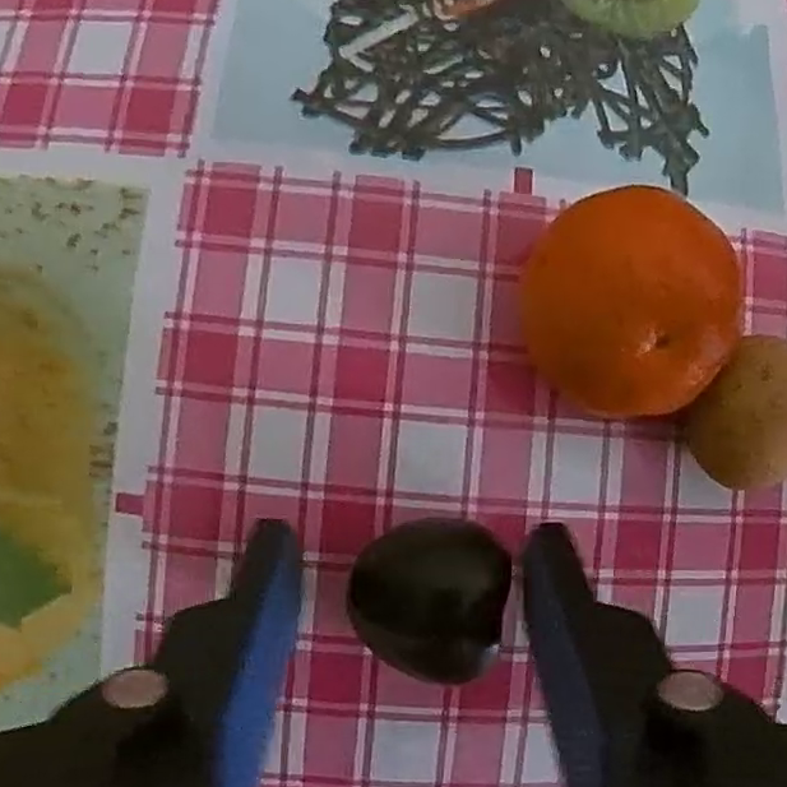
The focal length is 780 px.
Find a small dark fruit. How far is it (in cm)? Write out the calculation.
Position in the image: (427, 600)
Opposite edges: (347, 582), (505, 613)
Apparent span = √((505 - 347)² + (613 - 582)²) = 161 px
True span ≈ 2.5 cm
Depth = focal length × true span / apparent span = 780 × 2.5 / 161 = 12.1 cm
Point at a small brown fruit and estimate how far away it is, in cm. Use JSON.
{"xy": [753, 411], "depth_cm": 11.9}
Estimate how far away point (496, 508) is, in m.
0.133
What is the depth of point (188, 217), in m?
0.135
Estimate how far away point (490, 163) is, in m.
0.142
